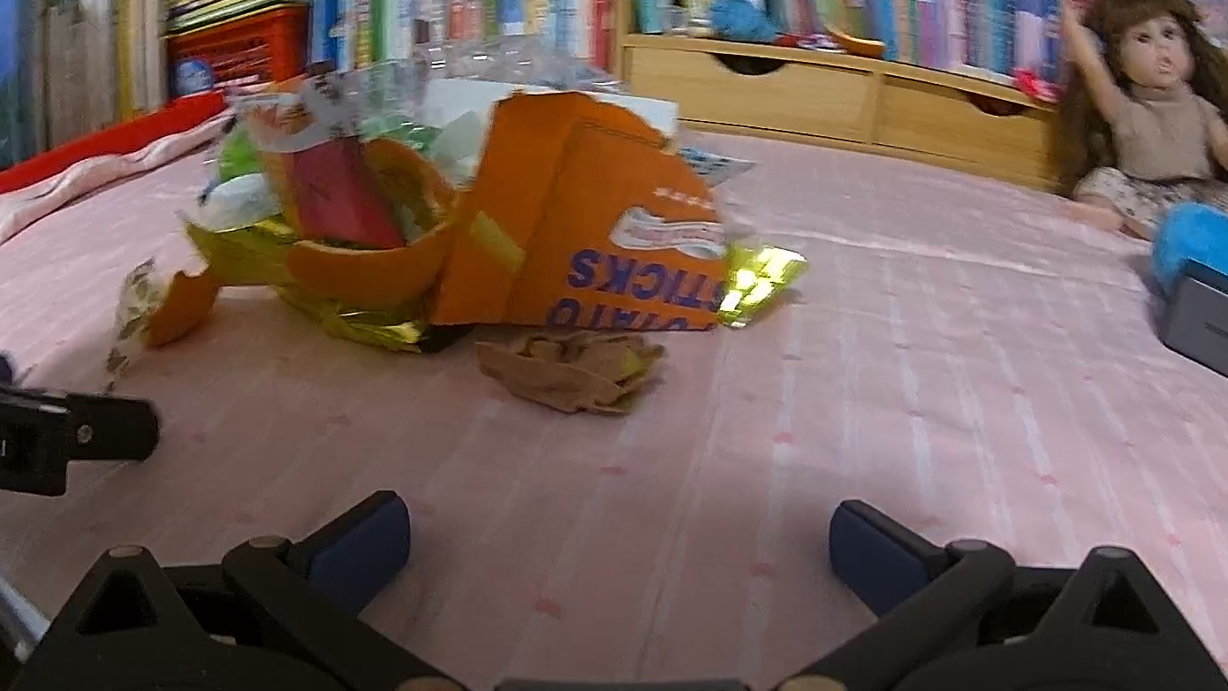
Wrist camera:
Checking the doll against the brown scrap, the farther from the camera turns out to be the doll.
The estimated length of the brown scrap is 5.2 cm.
